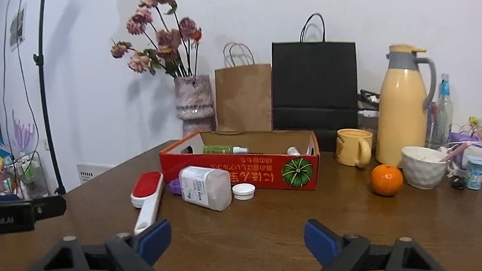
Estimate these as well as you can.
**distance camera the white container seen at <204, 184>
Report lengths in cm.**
39.4

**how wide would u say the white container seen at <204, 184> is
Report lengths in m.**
0.091

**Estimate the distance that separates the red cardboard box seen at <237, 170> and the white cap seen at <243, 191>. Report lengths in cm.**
5.4

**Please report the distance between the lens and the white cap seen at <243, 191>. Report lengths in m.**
0.443

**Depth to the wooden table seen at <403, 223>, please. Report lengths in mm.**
316

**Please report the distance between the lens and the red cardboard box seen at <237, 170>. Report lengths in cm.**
48.0

